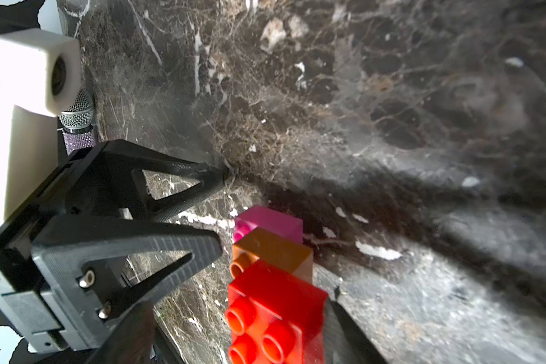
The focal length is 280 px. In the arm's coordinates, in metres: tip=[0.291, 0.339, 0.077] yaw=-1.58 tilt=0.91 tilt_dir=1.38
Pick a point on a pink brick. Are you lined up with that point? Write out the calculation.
Pink brick: pixel (262, 216)
Going straight down, the gripper lands at: (258, 297)
Error right in the image ≈ -0.036 m
Error up in the image ≈ 0.001 m
Image right, in the arm's axes = (cos(yaw), sin(yaw)) = (cos(-1.58), sin(-1.58)) = (-0.009, -1.000)
Image up, in the arm's axes = (-sin(yaw), cos(yaw)) = (1.000, -0.009)
Move = error right × image right + error up × image up = -0.036 × (-0.009, -1.000) + 0.001 × (1.000, -0.009) = (0.001, 0.036) m
Goal = tip + move = (0.291, 0.339) + (0.001, 0.036) = (0.292, 0.375) m
Distance to move = √(0.001² + 0.036²) = 0.036 m
Lined up (within 0.02 m)? 0.036 ≥ 0.02, so no
